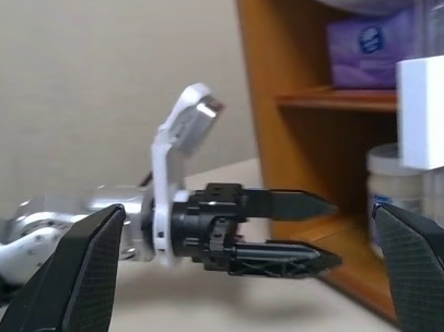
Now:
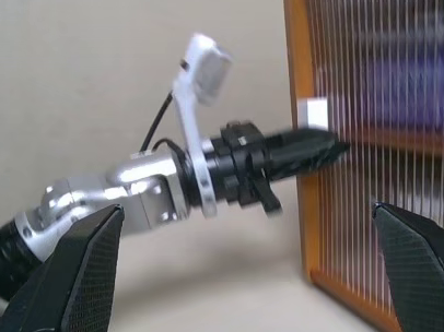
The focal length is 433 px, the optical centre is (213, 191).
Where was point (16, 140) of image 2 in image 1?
out of view
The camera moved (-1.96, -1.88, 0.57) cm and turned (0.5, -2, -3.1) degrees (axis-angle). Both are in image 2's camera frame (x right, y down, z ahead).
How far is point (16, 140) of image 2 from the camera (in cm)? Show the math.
In image 1: out of view, so can't triangulate
Depth ≈ 87.1 cm
